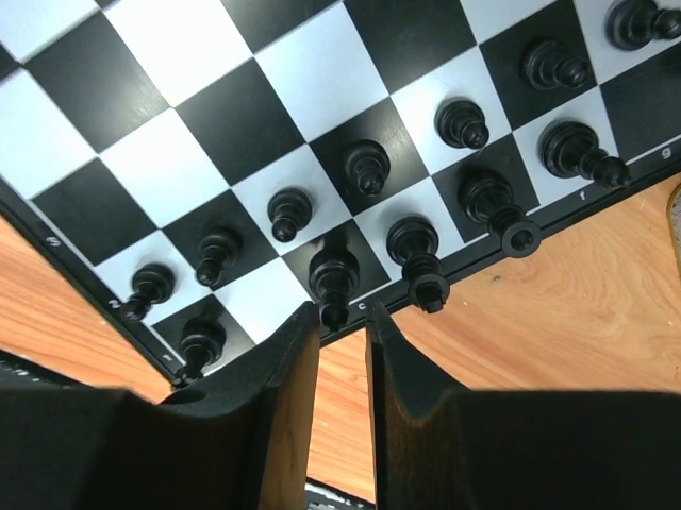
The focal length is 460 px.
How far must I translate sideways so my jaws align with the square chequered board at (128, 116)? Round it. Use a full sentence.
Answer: In the left-right direction, the square chequered board is displaced from the claw by 7 centimeters to the left.
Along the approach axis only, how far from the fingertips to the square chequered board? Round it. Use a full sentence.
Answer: The forward distance from the fingertips along the tool axis to the square chequered board is 5 centimeters.
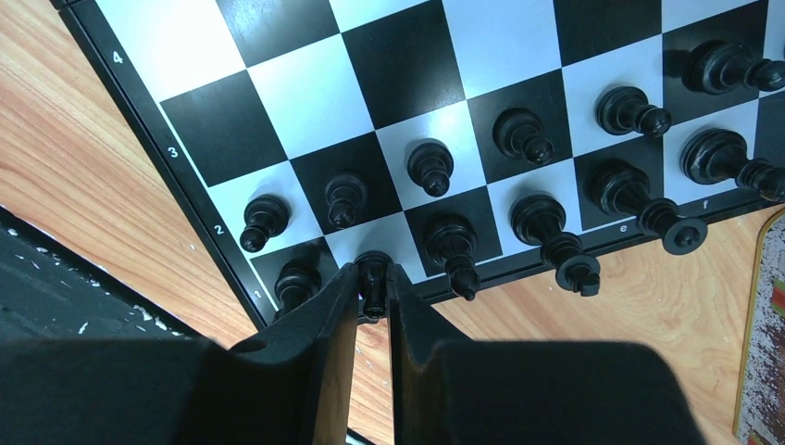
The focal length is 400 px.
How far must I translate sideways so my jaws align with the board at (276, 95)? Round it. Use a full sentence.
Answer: In the left-right direction, the board at (276, 95) is displaced from the claw by 3 centimeters to the left.
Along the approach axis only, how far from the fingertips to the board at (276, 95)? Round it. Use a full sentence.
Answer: The forward distance from the fingertips along the tool axis to the board at (276, 95) is 3 centimeters.
